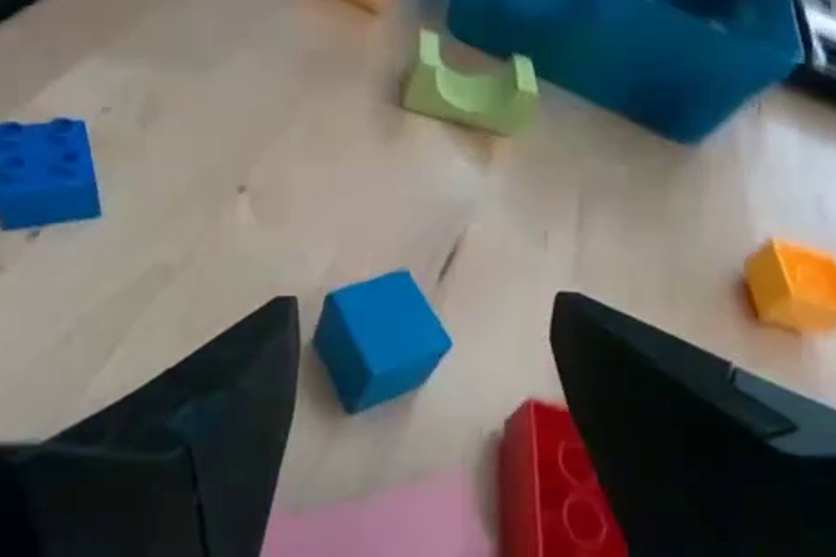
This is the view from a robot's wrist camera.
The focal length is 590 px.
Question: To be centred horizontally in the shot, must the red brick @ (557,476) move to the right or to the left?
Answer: Left

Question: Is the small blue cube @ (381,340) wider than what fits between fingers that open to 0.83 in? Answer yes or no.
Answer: Yes

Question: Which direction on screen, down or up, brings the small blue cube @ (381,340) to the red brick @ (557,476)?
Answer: Down

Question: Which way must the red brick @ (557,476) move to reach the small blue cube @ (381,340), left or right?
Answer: Left

